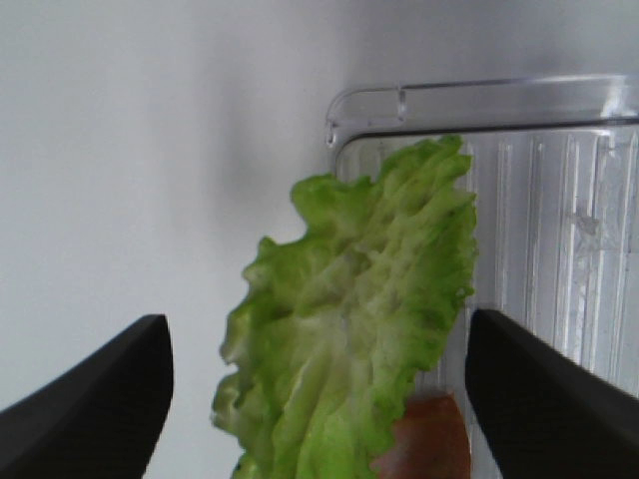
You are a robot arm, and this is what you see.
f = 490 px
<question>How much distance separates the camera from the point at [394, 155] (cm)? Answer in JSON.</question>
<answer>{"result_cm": 12.5}</answer>
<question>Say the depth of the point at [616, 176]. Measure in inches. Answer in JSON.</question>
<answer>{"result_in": 7.0}</answer>
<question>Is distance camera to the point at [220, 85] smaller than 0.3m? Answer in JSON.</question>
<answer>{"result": true}</answer>
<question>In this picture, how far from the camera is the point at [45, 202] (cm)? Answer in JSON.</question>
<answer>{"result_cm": 19.1}</answer>
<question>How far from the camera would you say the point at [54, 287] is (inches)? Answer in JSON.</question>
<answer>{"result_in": 7.8}</answer>
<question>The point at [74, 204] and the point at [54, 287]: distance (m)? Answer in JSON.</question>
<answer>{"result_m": 0.037}</answer>
